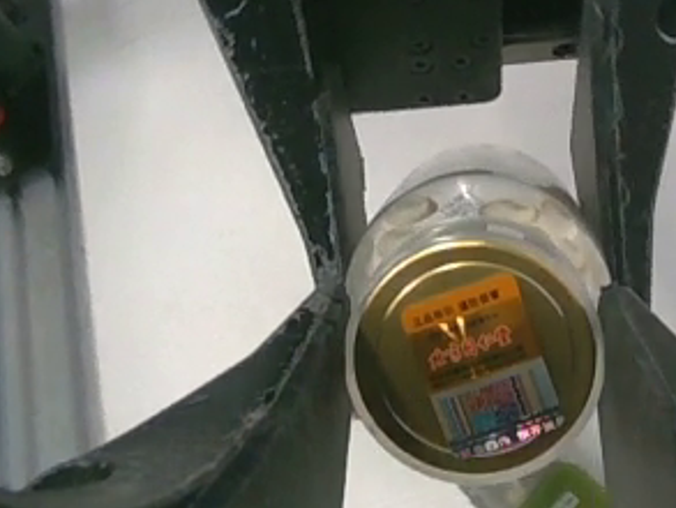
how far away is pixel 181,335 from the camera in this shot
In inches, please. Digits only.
19.5
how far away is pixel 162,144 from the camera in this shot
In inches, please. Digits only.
22.5
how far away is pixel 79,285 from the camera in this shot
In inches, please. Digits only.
21.4
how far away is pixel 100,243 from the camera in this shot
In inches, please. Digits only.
21.6
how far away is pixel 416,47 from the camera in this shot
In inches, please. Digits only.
8.1
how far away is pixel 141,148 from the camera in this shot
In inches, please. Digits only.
22.7
